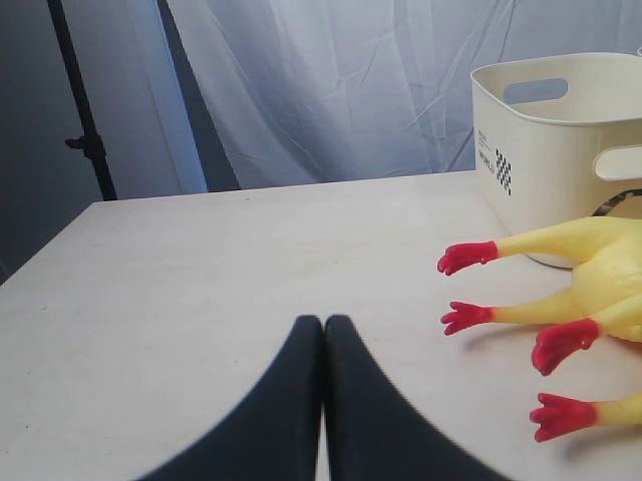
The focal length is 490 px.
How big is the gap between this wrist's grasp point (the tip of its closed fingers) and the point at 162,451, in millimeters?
270

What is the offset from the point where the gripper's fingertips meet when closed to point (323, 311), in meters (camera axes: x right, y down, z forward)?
(0.002, 0.052, 0.324)

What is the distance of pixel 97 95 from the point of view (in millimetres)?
1033

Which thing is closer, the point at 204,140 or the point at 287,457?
the point at 287,457

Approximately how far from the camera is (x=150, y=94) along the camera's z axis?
103.5 centimetres

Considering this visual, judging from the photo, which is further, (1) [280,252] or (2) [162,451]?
(1) [280,252]

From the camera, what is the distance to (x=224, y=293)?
1.605ft

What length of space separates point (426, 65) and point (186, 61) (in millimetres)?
446

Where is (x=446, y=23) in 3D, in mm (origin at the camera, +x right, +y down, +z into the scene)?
(186, -286, 729)

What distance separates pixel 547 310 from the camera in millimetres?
378

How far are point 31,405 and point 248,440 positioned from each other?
15.86 inches

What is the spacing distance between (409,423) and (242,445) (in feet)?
0.08

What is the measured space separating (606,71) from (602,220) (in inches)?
11.70

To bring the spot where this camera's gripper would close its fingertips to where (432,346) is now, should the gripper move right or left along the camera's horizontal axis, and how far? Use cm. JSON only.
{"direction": "right", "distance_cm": 8.7}

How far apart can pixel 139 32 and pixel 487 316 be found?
0.85 meters

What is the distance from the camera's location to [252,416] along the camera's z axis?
0.07 meters

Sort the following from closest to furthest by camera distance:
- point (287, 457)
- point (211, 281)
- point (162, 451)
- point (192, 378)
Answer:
point (287, 457)
point (162, 451)
point (192, 378)
point (211, 281)

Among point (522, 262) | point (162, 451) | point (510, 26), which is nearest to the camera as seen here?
point (162, 451)

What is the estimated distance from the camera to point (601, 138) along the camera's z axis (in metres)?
0.38

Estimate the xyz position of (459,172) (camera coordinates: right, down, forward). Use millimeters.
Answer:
(190, -62, 671)

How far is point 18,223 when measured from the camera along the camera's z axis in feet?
3.42

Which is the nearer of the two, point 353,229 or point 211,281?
point 211,281

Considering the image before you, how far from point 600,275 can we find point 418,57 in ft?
1.66

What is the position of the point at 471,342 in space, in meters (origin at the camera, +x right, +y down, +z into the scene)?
(0.118, 0.096, 0.386)

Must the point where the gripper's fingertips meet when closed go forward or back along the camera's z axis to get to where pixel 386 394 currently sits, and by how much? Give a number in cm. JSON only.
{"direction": "back", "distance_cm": 3.8}

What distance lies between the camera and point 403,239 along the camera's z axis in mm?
534

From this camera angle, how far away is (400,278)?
1.552ft
